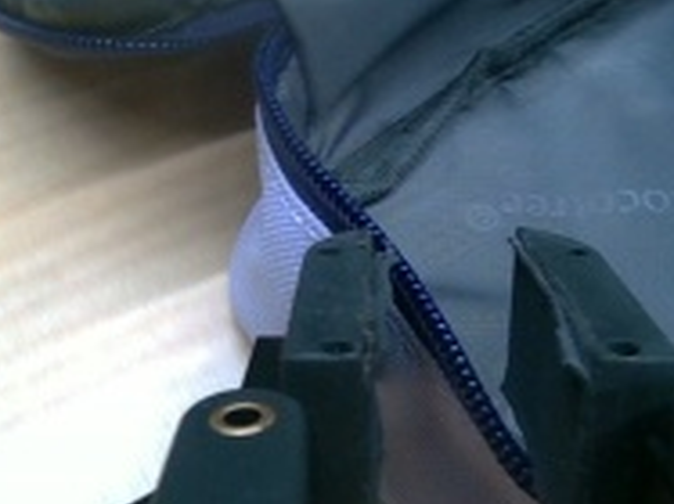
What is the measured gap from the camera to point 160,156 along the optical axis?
6.68 inches

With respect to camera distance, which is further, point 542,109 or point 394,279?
point 542,109

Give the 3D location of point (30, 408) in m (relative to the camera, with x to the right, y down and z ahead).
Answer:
(-0.051, 0.026, 0.134)

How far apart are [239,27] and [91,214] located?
52 millimetres

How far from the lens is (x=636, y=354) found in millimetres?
71

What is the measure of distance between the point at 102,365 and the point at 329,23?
73 millimetres

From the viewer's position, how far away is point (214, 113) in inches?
6.99

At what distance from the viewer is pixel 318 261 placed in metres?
0.090

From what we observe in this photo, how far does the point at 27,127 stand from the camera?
0.571ft

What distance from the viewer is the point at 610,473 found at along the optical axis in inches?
2.89

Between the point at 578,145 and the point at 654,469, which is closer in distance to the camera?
the point at 654,469

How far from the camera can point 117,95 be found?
0.181 meters

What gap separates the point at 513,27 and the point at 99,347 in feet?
0.383

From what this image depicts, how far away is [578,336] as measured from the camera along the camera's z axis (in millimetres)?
75

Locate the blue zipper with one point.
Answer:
[326,174]

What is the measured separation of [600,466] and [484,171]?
0.095m

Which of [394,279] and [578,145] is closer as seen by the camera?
[394,279]

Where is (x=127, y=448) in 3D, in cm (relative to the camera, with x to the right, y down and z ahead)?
(-3.4, 3.2, 13.0)
